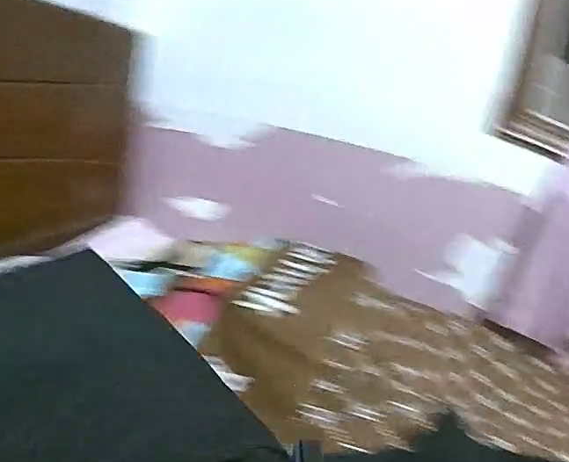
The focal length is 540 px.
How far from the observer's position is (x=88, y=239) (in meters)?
1.122

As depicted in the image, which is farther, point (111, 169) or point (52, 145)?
point (111, 169)

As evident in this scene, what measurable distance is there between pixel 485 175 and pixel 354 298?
51.2 cm

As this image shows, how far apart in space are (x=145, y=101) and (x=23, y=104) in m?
0.507

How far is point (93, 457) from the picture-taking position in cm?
12.4

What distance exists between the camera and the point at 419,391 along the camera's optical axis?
675 mm

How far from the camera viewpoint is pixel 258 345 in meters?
0.751

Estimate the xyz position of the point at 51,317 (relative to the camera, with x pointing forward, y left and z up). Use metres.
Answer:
(0.144, 0.067, -0.023)

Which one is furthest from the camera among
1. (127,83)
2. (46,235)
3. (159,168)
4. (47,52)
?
(159,168)

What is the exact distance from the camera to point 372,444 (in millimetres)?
533

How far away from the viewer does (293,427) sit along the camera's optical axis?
21.20 inches

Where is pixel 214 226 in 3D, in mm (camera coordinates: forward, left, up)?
(1383, 181, 14)

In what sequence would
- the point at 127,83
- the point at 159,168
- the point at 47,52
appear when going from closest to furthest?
the point at 47,52, the point at 127,83, the point at 159,168

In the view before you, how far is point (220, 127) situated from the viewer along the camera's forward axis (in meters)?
1.346

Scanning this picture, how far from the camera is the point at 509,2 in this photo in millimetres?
1136

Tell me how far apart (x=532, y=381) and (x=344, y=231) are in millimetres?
576

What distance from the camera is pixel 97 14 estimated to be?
110.4 centimetres

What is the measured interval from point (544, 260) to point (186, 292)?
0.802 metres

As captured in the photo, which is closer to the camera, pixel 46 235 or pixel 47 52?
pixel 47 52

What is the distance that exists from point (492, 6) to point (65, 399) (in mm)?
1301

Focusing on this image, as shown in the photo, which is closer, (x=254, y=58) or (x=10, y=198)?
(x=10, y=198)

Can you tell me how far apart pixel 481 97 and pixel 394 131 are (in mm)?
227

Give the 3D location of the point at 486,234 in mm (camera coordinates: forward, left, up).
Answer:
(1221, -480, 2)
